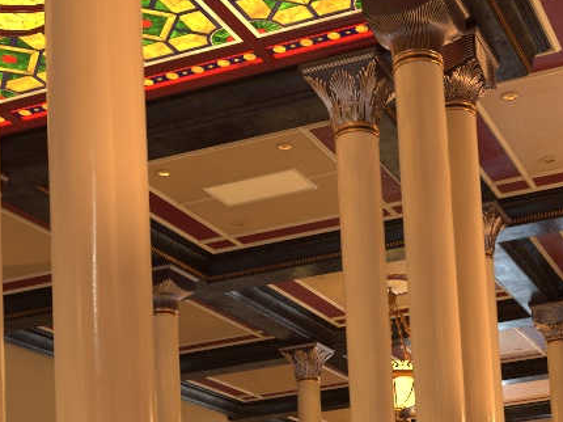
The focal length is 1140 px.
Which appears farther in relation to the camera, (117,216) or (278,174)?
(278,174)

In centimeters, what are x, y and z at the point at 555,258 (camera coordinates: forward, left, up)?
(1533, -361, -56)

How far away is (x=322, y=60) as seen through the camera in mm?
9763

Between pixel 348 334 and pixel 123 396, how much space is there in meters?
5.11

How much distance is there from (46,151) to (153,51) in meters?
1.81

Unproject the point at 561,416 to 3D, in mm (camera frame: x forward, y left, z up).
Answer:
(15562, -3864, -2736)

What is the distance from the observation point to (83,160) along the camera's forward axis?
4.43 m

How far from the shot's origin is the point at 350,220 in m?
9.39

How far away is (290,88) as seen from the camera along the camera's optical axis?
10.5 m

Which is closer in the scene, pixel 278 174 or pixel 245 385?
pixel 278 174

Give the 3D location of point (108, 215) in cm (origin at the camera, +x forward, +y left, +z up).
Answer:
(437, 62, -3)

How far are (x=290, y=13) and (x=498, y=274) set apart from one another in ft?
20.5

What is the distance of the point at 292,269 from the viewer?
47.4ft

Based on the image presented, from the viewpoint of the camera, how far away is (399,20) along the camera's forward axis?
342 inches

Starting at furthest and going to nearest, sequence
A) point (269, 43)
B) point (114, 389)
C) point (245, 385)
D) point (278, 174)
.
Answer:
point (245, 385) → point (278, 174) → point (269, 43) → point (114, 389)

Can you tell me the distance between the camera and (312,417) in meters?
17.3

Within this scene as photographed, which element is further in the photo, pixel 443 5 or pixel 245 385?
pixel 245 385

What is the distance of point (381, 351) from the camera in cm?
898

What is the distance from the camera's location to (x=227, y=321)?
1753 centimetres

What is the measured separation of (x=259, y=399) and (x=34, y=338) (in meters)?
6.04

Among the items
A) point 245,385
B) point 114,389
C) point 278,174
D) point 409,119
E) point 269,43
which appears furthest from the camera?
point 245,385

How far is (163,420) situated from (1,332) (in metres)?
10.2

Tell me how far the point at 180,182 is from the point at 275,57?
2.80 metres
